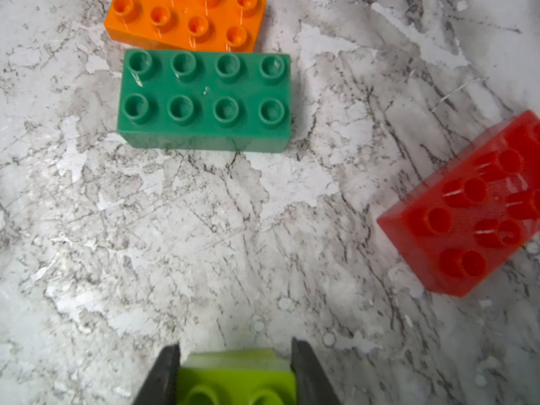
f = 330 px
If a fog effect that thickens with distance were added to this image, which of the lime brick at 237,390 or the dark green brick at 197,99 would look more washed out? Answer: the dark green brick
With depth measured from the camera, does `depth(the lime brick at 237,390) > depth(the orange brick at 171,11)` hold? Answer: no
